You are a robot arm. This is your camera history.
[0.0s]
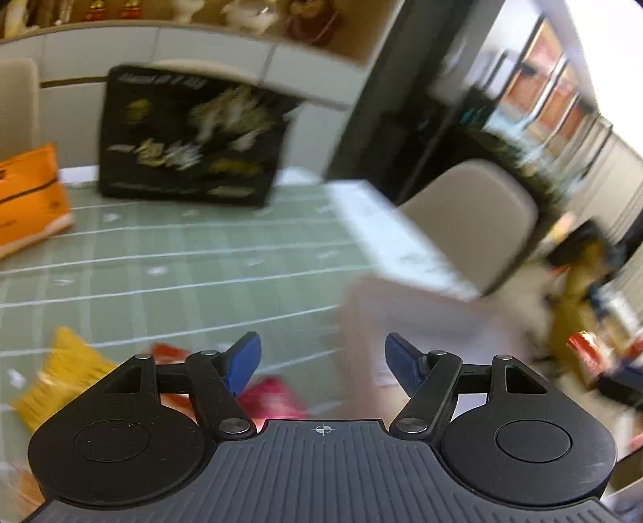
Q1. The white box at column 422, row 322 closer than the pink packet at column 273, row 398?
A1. Nope.

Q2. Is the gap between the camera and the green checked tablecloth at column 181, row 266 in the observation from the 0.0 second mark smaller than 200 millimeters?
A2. Nope.

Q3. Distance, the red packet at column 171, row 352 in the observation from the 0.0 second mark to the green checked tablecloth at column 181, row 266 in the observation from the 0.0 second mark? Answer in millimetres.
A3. 101 millimeters.

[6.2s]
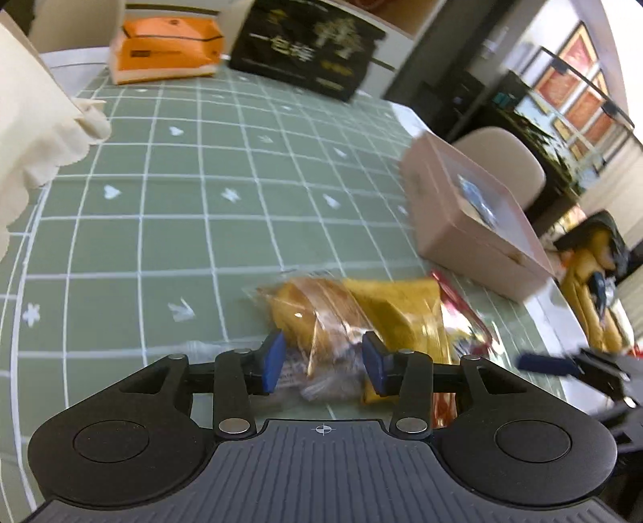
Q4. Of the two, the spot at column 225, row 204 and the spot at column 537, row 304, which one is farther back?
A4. The spot at column 537, row 304.

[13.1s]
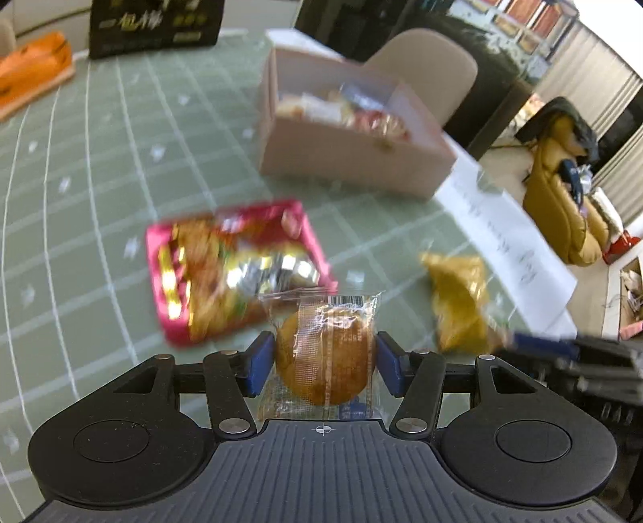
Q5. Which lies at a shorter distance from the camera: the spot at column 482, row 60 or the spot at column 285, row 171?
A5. The spot at column 285, row 171.

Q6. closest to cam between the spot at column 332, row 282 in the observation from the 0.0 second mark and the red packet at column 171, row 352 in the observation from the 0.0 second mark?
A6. The red packet at column 171, row 352 in the observation from the 0.0 second mark.

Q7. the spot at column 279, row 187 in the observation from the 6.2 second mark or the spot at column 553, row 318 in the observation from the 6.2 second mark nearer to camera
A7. The spot at column 279, row 187 in the observation from the 6.2 second mark.

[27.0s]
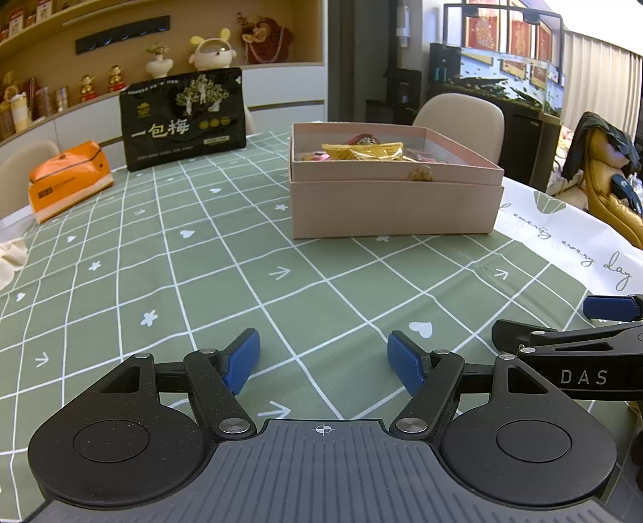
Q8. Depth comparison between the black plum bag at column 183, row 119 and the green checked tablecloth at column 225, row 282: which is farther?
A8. The black plum bag.

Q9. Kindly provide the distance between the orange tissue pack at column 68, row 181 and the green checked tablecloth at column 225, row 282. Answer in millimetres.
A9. 374 millimeters.

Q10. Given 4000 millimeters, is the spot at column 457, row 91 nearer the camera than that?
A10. Yep.

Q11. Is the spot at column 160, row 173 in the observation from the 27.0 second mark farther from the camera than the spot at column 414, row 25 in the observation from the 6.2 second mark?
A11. Nope.

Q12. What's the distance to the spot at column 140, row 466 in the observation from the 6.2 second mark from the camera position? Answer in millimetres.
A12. 42 millimeters.

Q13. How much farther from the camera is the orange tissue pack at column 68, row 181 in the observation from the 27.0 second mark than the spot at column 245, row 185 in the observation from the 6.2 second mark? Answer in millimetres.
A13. 82 millimeters.

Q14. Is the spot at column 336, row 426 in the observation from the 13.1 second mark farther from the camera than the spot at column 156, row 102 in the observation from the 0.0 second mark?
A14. Nope.

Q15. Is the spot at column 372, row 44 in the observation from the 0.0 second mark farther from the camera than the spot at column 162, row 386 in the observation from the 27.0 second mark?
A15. Yep.

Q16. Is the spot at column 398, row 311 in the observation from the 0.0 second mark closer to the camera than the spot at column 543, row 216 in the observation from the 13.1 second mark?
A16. Yep.

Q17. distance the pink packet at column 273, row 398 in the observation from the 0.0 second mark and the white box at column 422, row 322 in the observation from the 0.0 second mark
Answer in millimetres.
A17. 187 millimeters.

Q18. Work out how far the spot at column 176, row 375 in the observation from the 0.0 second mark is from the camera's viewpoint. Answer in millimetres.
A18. 82 millimeters.

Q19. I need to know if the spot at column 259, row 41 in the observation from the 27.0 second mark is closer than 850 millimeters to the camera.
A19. Nope.

